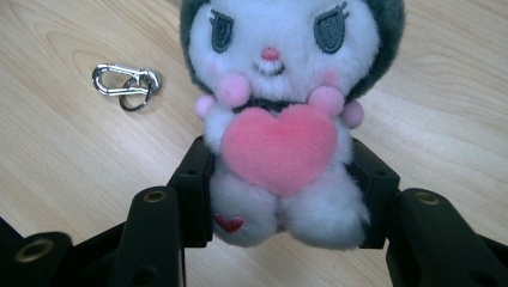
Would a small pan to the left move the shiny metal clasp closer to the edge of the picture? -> no
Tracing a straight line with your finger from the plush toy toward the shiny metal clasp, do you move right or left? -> left
